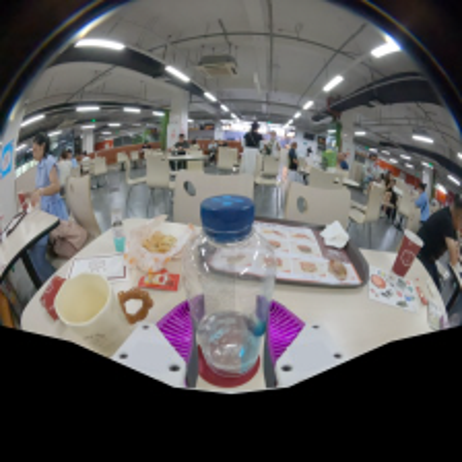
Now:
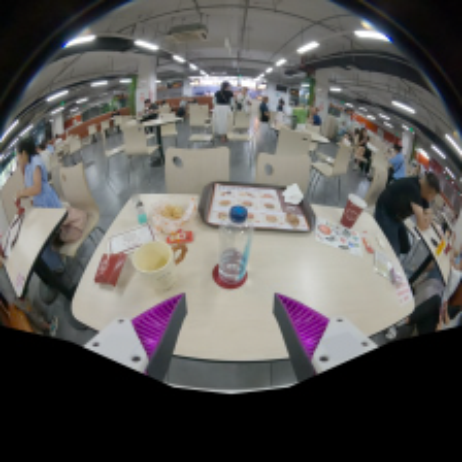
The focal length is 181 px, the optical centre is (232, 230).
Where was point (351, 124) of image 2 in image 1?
[376, 170]
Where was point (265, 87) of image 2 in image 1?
[293, 135]
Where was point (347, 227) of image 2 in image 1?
[400, 276]
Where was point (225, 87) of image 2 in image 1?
[254, 129]
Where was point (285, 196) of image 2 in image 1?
[325, 237]
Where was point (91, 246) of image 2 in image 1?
hidden
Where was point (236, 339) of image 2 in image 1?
out of view
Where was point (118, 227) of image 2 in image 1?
[92, 250]
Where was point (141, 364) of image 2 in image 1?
on the gripper
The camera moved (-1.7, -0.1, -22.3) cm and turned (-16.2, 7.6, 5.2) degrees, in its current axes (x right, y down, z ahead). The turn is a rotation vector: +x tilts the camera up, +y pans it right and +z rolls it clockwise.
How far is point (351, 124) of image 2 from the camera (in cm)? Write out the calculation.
Same point in image 1: (376, 170)
Lens distortion: too large to triangulate
Depth ≈ 496.2 cm
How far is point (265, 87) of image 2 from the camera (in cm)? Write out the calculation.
Same point in image 1: (293, 135)
Lens distortion: too large to triangulate
Depth ≈ 532.0 cm
